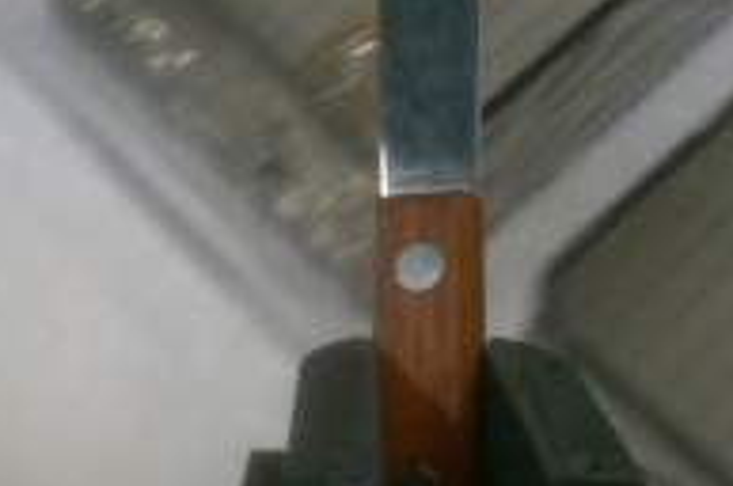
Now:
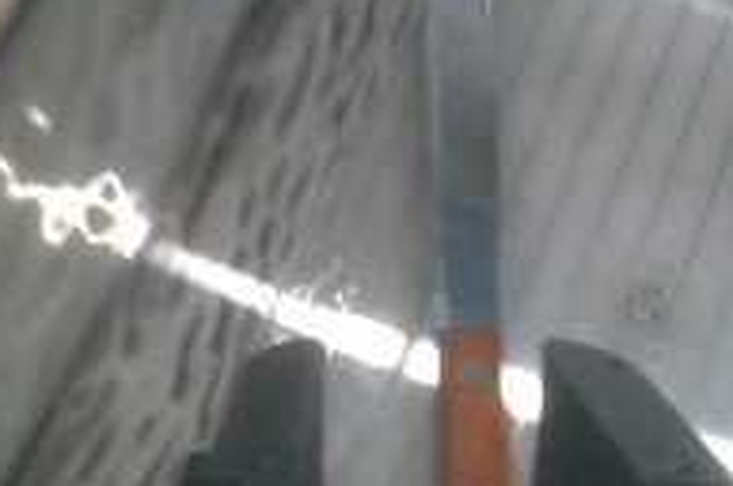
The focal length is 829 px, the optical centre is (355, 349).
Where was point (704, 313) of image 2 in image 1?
out of view
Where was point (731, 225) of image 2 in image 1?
out of view
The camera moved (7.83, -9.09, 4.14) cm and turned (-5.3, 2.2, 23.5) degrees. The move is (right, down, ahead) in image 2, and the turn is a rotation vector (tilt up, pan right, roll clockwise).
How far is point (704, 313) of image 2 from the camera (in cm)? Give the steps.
In image 1: out of view, so can't triangulate
Depth by eye ≈ 17.8 cm
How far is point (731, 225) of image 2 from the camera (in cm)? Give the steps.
In image 1: out of view, so can't triangulate
Depth by eye ≈ 18.2 cm
